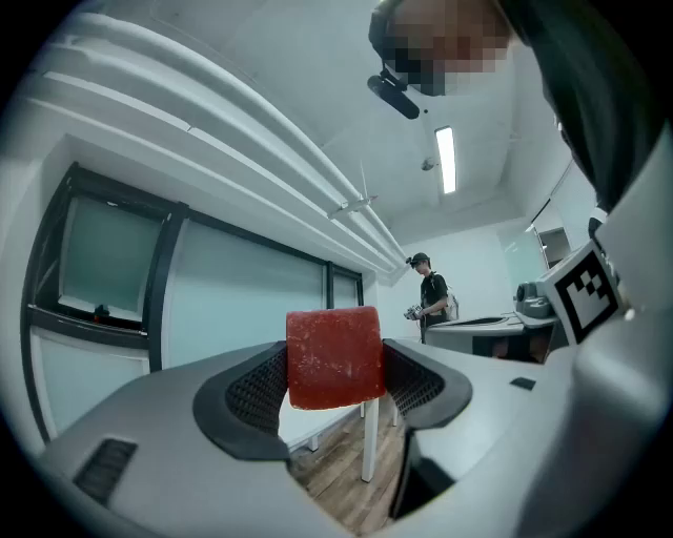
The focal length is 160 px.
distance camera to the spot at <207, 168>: 2.4 feet
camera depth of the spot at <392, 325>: 9.5 feet
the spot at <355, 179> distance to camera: 8.0 feet
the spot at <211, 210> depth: 2.9 feet
